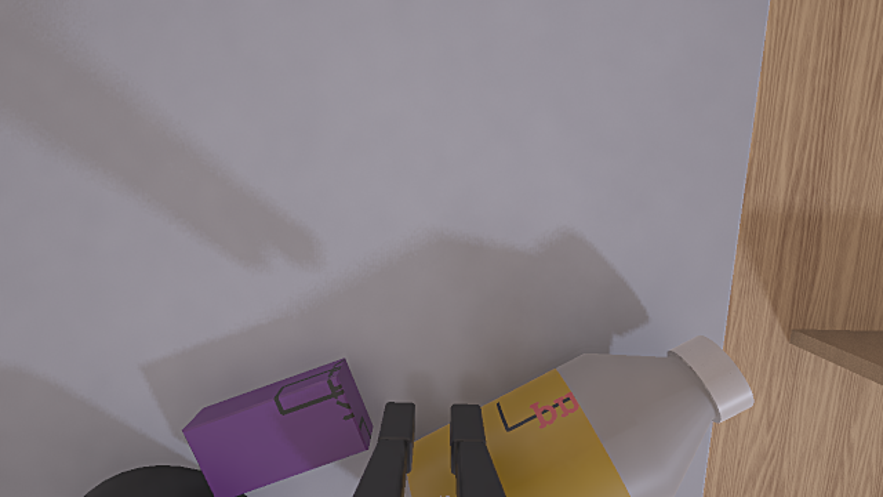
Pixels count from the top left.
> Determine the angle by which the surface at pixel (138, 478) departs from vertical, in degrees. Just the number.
0
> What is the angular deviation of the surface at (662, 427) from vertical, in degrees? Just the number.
55
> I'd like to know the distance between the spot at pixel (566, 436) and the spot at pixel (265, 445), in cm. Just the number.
11.8
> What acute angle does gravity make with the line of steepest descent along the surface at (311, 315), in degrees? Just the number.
90
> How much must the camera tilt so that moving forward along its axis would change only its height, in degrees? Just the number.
9
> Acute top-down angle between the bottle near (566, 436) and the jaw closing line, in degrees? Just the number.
30
